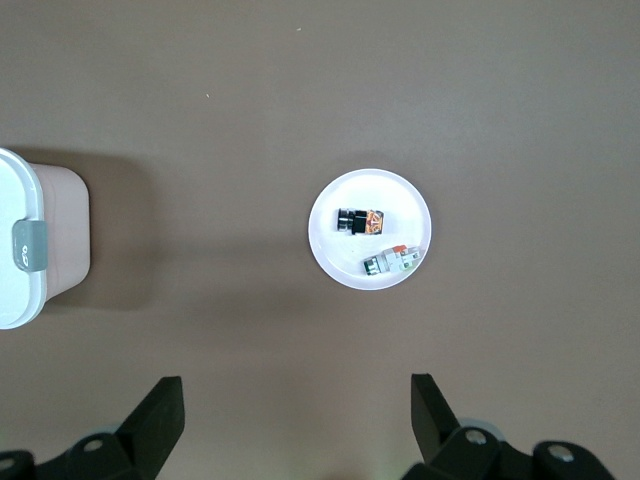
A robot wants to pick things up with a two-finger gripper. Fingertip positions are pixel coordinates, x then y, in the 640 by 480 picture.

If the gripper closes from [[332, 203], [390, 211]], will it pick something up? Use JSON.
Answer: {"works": false, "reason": "slips"}

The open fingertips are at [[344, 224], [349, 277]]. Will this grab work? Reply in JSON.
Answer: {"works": false, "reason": "finger_hits_object"}

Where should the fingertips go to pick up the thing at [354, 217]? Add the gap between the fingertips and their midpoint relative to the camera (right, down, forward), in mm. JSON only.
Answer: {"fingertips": [[358, 239], [360, 201]], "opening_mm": 58, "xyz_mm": [57, -32, 594]}

